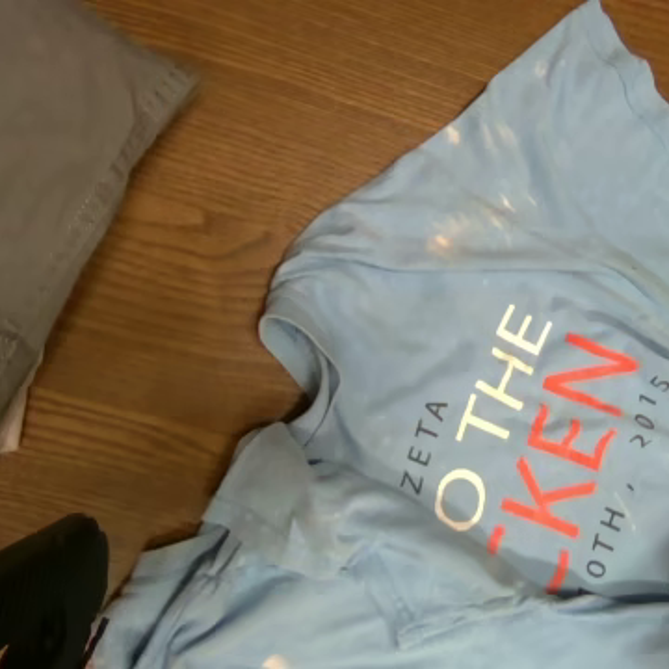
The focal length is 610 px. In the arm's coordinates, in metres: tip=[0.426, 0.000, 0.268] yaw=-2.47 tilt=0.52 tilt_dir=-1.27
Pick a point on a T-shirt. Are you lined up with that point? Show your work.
T-shirt: pixel (450, 526)
Going straight down, the gripper lands at: (301, 402)
Offset right in the image: about 0.094 m
Offset up in the image: about -0.078 m
Image right, in the arm's axes = (cos(yaw), sin(yaw)) = (cos(-2.47), sin(-2.47)) = (-0.783, -0.622)
Image up, in the arm's axes = (-sin(yaw), cos(yaw)) = (0.622, -0.783)
Move = offset right * image right + offset up * image up = 0.094 * (-0.783, -0.622) + (-0.078) * (0.622, -0.783) = (-0.122, 0.003) m
Goal = tip + move = (0.426, 0.000) + (-0.122, 0.003) = (0.304, 0.003) m
Length of the move = sqrt((-0.122)^2 + 0.003^2) = 0.122 m
Lined up (within 0.02 m)? 0.122 >= 0.02, so no
